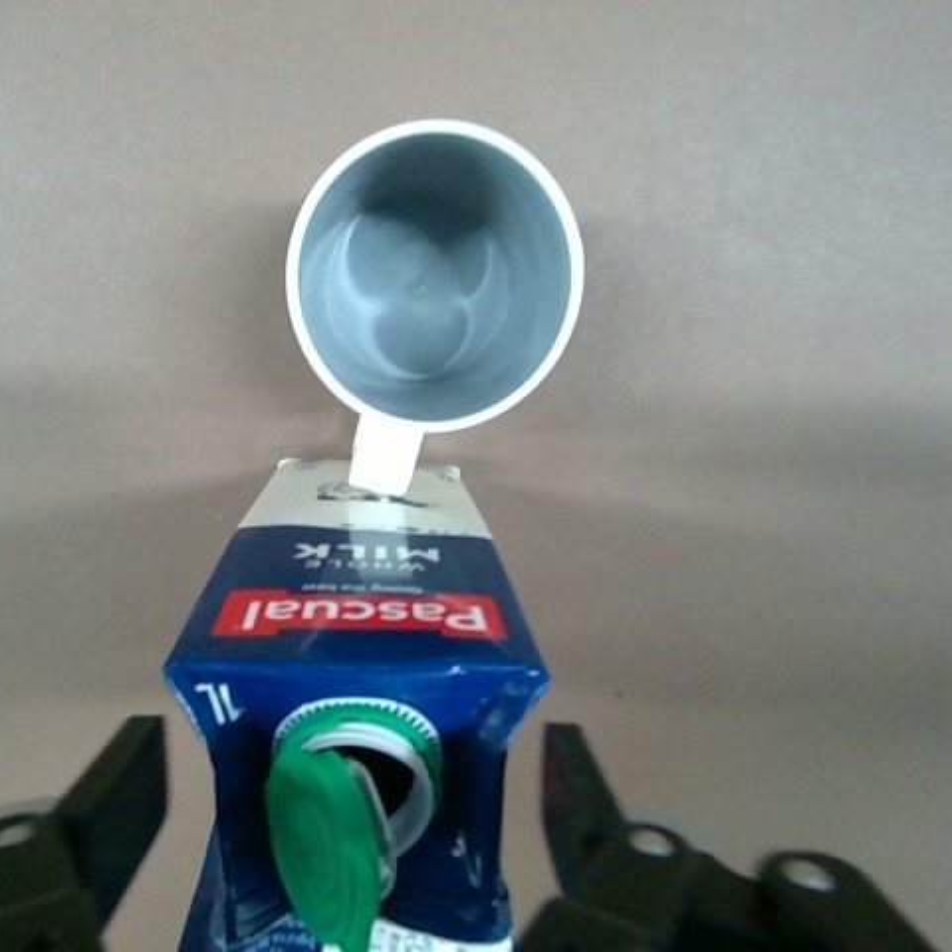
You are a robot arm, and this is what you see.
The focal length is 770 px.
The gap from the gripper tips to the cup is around 7.7 inches.
